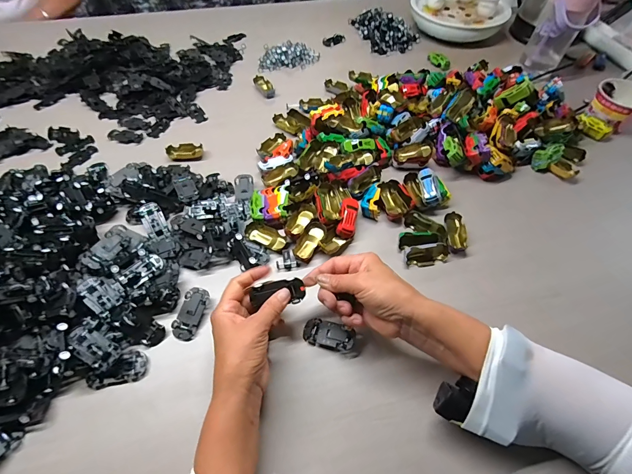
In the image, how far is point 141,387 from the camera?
37.7 centimetres

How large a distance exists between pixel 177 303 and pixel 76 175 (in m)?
0.331

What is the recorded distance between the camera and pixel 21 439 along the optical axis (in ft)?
1.139

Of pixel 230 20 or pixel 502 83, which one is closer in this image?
pixel 502 83

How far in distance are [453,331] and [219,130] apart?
1.819 ft

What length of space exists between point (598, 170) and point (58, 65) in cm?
111.3

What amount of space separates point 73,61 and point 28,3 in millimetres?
582

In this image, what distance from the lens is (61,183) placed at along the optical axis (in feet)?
1.604

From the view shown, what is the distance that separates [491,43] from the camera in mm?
899

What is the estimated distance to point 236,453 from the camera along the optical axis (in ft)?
0.940

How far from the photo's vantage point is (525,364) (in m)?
0.310

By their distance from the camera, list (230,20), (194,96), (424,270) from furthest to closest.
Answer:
1. (230,20)
2. (194,96)
3. (424,270)

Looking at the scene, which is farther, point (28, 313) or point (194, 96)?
point (194, 96)

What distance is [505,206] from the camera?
1.891ft

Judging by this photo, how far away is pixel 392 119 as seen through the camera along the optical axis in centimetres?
60.9

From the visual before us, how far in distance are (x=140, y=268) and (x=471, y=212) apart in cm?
54.0

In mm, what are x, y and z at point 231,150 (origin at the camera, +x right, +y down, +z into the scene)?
(-161, -165, 613)

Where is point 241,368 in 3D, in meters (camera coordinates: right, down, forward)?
(-0.070, 0.124, 0.306)

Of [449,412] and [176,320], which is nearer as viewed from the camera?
[449,412]

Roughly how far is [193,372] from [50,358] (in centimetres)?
15.4

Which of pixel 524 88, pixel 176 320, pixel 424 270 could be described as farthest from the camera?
pixel 524 88

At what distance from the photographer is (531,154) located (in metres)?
0.578

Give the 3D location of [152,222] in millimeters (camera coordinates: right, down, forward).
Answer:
(-249, -22, 492)
